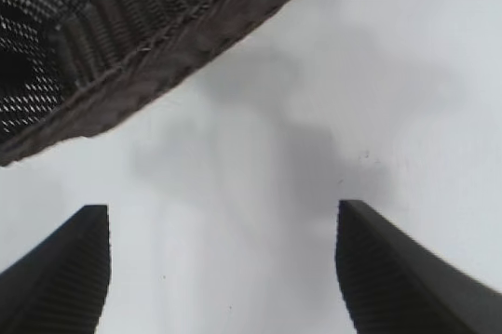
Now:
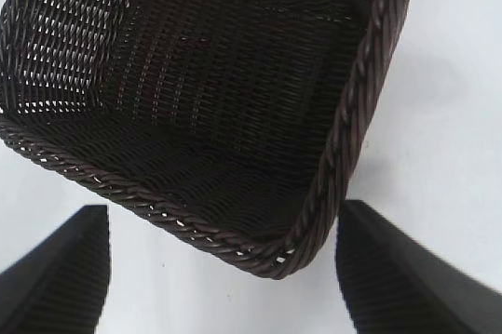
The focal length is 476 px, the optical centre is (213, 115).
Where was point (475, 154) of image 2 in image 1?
[473, 161]
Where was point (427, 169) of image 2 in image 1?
[426, 176]
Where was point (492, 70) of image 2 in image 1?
[488, 77]
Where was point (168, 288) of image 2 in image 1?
[169, 298]
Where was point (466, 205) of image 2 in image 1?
[465, 211]
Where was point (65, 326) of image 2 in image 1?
on the gripper
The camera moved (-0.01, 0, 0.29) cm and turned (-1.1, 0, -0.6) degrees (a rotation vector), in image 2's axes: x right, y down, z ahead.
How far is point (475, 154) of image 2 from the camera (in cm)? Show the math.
Match in image 1: (473, 161)
Lens distortion: small
Corrected for the turn = (473, 161) rotated by (1.1, 0, 0.6) degrees = (472, 155)
Shift in x = 472 - 475 = -3 px, too small to triangulate
Depth by eye ≈ 29.6 cm
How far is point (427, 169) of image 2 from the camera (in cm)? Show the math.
Match in image 1: (426, 176)
Lens distortion: small
Corrected for the turn = (426, 176) rotated by (1.1, 0, 0.6) degrees = (425, 169)
Shift in x = 425 - 427 = -2 px, too small to triangulate
Depth by eye ≈ 30.5 cm
